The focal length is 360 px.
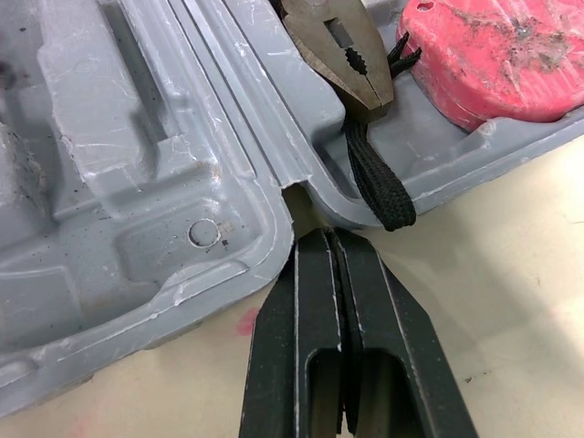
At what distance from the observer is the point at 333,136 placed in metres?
0.105

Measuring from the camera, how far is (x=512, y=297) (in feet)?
0.363

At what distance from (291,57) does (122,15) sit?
6.2 cm

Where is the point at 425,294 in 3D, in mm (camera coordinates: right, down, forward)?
(41, 22, 108)

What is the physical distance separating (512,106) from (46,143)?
0.128m

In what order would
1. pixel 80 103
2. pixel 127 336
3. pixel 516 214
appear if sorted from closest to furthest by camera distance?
pixel 127 336 → pixel 80 103 → pixel 516 214

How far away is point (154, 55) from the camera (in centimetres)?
10.2

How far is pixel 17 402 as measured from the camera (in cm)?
6.2

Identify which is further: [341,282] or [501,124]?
[501,124]

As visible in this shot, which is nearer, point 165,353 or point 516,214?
point 165,353

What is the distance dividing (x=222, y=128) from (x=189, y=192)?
21mm

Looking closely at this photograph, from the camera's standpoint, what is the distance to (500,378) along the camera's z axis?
0.101 metres

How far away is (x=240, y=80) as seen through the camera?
99 mm

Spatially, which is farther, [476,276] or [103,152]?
[476,276]

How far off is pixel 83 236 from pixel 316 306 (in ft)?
0.215

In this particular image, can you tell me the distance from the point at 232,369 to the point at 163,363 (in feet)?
0.059

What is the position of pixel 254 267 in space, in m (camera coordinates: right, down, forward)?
(-0.008, 0.010, 0.075)

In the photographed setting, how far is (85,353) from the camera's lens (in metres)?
0.066

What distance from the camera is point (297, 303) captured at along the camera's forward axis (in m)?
0.066

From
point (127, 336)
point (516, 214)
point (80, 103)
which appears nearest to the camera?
point (127, 336)

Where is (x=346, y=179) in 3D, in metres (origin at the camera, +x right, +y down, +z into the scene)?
(0.016, -0.012, 0.105)

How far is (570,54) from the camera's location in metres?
0.100
